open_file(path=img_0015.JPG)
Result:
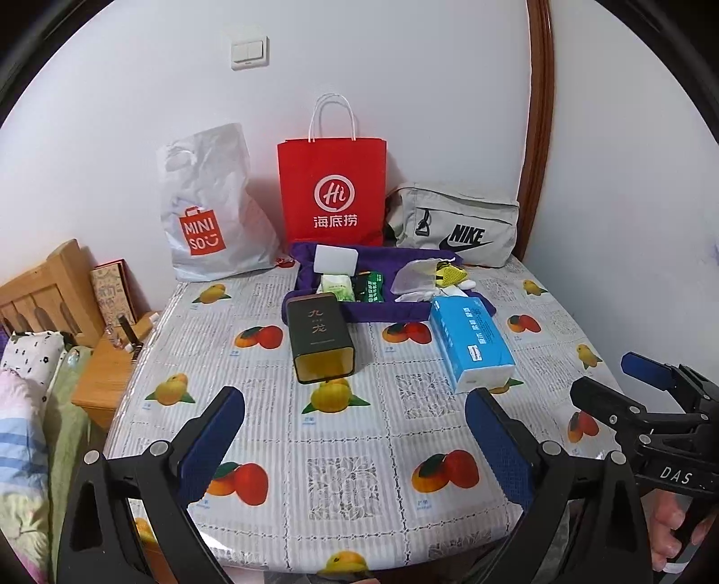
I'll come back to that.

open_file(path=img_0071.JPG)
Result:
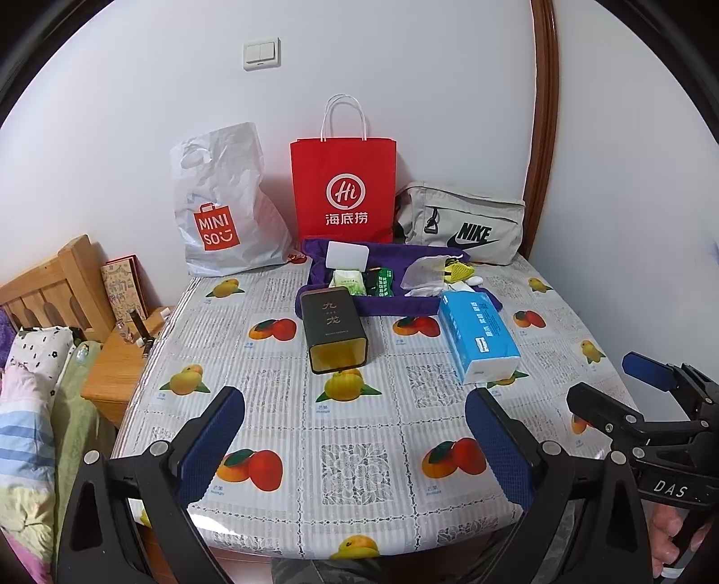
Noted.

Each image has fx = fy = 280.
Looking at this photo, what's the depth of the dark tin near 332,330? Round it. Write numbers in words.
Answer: Thirty-seven centimetres
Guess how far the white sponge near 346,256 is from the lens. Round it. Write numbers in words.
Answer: Fifty-five centimetres
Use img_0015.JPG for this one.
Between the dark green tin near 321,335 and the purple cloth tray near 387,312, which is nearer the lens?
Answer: The dark green tin
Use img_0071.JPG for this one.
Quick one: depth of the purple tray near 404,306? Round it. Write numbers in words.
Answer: Forty-eight centimetres
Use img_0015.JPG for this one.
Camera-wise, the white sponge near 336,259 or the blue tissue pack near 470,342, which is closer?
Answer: The blue tissue pack
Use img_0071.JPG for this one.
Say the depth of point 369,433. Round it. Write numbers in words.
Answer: Thirty-two centimetres
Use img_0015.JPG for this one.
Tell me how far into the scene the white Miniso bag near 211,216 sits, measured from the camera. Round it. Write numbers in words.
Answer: Forty-five centimetres
